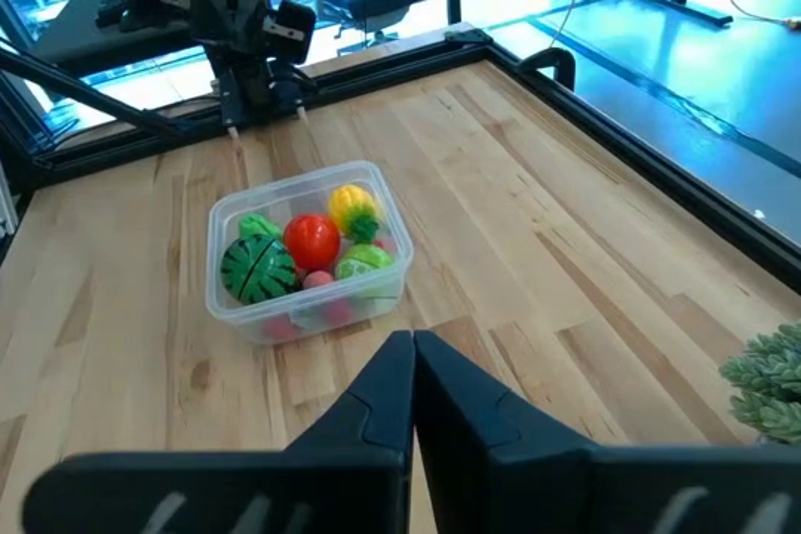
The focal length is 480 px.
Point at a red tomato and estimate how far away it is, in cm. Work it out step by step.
Pixel: (310, 236)
Edges: (298, 215), (328, 265)
Span in pixels = √((328 - 298)² + (265 - 215)²) = 58 px
Actual span ≈ 5.5 cm
Distance from the camera = focal length × actual span / span in pixels = 480 × 5.5 / 58 = 45.5 cm
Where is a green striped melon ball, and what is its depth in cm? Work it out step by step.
Pixel: (258, 266)
Edges: (221, 277), (292, 258)
Span in pixels = √((292 - 221)² + (277 - 258)²) = 73 px
Actual span ≈ 5.9 cm
Distance from the camera = focal length × actual span / span in pixels = 480 × 5.9 / 73 = 38.8 cm
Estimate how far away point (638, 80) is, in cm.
240.1
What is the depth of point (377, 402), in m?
0.070
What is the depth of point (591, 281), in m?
0.409
